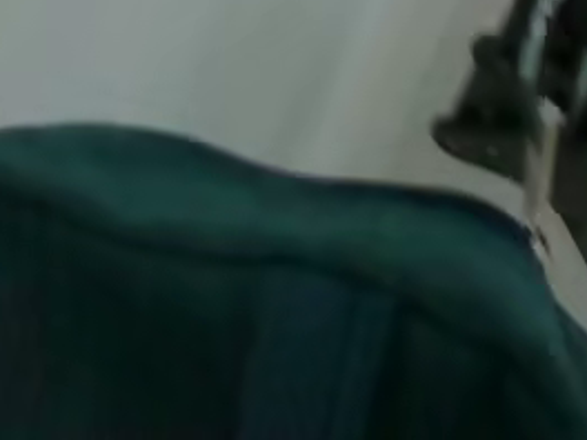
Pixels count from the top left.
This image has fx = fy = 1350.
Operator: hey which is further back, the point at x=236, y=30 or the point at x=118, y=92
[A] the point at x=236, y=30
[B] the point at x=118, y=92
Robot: [A]
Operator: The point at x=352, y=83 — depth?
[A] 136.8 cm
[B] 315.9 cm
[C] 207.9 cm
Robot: [A]
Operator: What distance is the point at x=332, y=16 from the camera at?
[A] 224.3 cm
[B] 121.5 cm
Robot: [B]
